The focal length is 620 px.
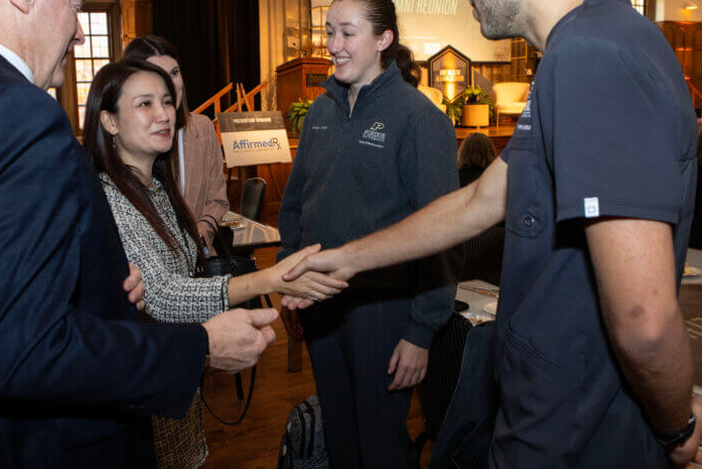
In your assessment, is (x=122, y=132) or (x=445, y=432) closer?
(x=445, y=432)

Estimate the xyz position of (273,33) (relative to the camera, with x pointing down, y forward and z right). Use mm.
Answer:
(-3743, 11362, -1450)

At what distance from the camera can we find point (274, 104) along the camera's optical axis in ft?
36.8

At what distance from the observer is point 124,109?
76.0 inches

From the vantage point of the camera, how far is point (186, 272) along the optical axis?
6.28ft

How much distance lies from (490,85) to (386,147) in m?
12.0

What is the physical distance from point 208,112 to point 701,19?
42.0 ft

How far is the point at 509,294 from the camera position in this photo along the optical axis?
3.65 ft

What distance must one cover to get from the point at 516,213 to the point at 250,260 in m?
1.11

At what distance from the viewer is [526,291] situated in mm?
1071

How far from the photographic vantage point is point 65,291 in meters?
0.92

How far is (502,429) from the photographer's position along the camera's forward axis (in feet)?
3.66

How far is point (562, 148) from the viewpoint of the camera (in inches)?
34.4

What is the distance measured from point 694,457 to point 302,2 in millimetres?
11581

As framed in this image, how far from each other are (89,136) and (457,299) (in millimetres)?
1414

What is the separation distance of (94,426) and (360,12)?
5.02ft

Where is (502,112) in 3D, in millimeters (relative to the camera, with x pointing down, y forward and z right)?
(-2477, 12707, 3039)

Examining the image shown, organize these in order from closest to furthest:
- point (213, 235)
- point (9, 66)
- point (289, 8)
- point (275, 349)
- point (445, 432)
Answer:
point (9, 66) < point (445, 432) < point (213, 235) < point (275, 349) < point (289, 8)

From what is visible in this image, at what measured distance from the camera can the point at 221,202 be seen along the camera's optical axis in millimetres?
3343

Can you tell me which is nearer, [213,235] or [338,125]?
[338,125]

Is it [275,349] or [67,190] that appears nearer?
[67,190]

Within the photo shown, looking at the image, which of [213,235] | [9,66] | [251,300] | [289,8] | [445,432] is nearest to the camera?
[9,66]

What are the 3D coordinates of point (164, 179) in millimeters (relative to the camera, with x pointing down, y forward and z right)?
(-190, 2089, -638)
